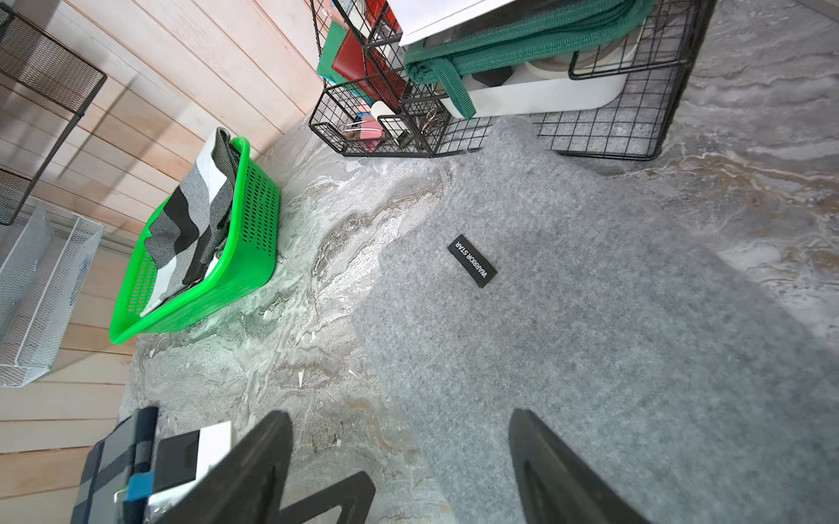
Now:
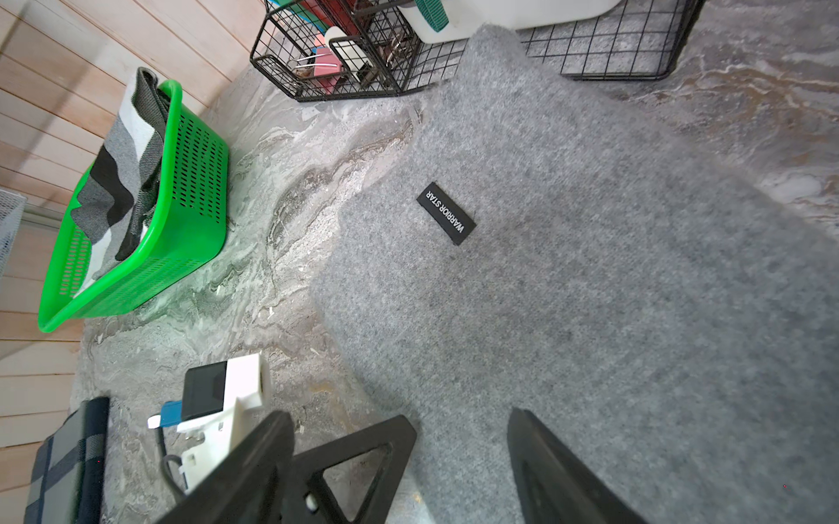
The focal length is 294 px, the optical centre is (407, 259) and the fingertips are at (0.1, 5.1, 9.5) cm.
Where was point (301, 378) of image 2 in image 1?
[339, 396]
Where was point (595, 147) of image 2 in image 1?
[592, 217]
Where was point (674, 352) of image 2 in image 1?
[656, 383]
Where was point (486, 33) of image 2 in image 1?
[506, 123]
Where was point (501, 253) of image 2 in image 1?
[518, 296]
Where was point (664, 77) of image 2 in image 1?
[653, 158]
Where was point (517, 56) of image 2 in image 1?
[530, 143]
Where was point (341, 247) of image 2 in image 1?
[382, 284]
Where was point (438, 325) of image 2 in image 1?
[464, 353]
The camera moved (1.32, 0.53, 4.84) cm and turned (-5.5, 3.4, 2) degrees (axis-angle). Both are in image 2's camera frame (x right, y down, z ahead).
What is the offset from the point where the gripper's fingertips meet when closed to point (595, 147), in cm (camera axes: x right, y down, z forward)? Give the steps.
Match in image 1: (592, 217)
Lens distortion: small, but non-square pixels can throw off triangulation
Depth by eye ≈ 16.0 cm
Right of the camera ≈ 10.3 cm
Down from the camera ≈ -5.7 cm
From the fingertips = (right, down, depth) − fingertips = (10.3, -5.7, 16.0) − (0.1, 5.1, 9.5) = (10.2, -10.8, 6.5) cm
Would the fingertips close on that exact spot? no
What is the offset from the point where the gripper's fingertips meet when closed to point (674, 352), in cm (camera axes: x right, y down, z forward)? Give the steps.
Match in image 1: (656, 383)
Lens distortion: small
With the camera's turn undone = (656, 383) rotated by (5.5, -3.4, -2) degrees = (623, 339)
Disparity in x = 623 − 674 = -51 px
Pixels from centre = 623 − 407 = 216 px
Depth = (focal length × move right − pixels from centre × move ahead) ÷ disparity = (294 × 1.32 − 216 × 4.84) ÷ (-51) = (388.08 − 1045.44) ÷ (-51) = -657.36 ÷ (-51) = 12.9 cm
Right of the camera ≈ 11.8 cm
Down from the camera ≈ 3.8 cm
From the fingertips = (right, down, depth) − fingertips = (11.8, 3.8, 12.9) − (0.1, 5.1, 9.5) = (11.7, -1.3, 3.4) cm
Would the fingertips close on that exact spot? no
